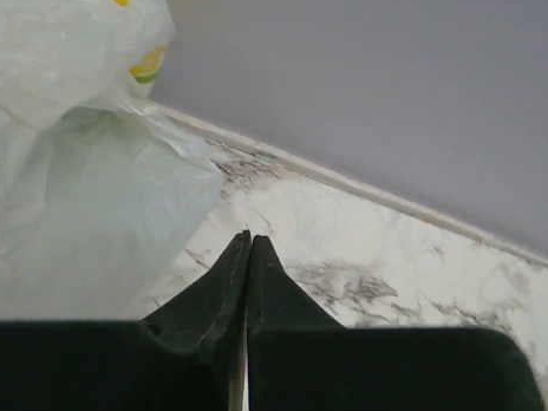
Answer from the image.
Prompt: What depth does the camera see point column 416, row 39 at?
Response: 23.3 centimetres

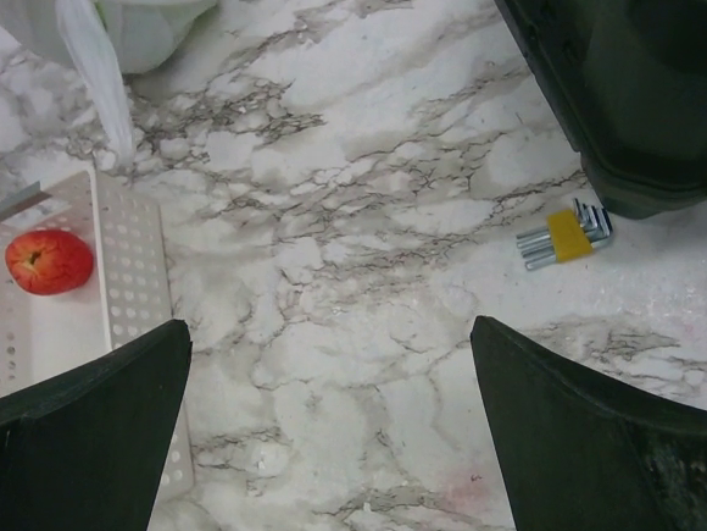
Prompt: What depth does the camera see point column 278, row 70 at?
Response: 44.3 centimetres

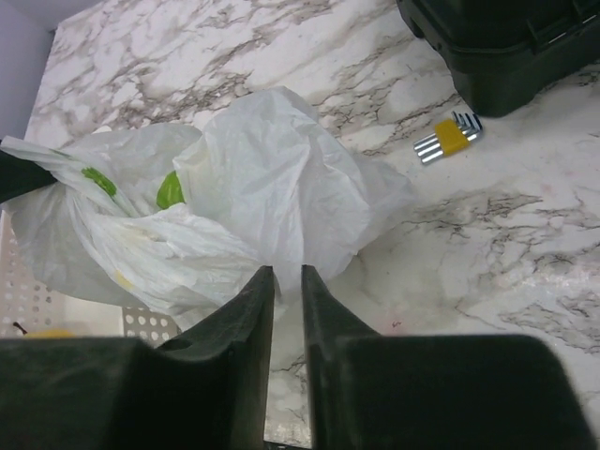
Prompt: What depth does the camera see point column 313, row 212 at?
Response: 19.2 centimetres

